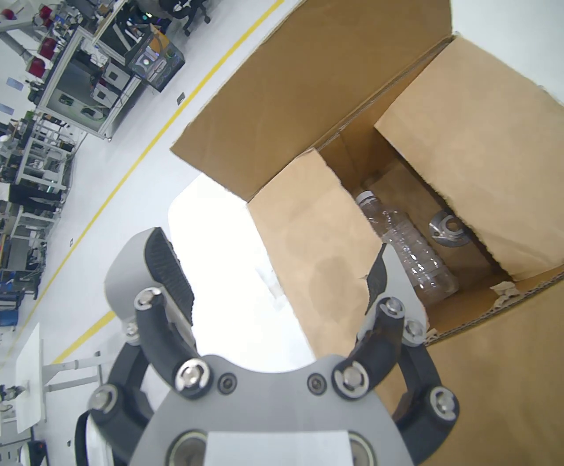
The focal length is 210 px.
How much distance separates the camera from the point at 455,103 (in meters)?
0.18

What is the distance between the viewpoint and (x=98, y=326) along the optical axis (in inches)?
80.61

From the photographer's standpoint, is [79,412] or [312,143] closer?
[312,143]

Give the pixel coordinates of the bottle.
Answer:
[410,251]

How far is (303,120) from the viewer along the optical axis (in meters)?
0.23

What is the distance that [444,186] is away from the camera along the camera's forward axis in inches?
7.75

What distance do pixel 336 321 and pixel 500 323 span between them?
4.76 inches

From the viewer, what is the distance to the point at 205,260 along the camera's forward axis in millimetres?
553

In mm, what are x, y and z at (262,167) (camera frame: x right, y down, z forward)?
(-15, -85, 266)

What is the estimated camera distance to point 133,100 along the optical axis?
9.221 ft

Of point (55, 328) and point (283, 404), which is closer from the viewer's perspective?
point (283, 404)

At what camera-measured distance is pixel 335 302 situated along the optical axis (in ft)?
0.67

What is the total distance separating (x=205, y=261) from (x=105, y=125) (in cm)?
345.5

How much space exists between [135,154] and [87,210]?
128.1 centimetres

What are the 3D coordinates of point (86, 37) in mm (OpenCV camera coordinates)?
(-2040, -2146, 1992)

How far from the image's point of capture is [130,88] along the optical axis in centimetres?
254.9

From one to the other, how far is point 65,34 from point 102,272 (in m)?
2.79

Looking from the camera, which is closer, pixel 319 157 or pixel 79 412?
pixel 319 157
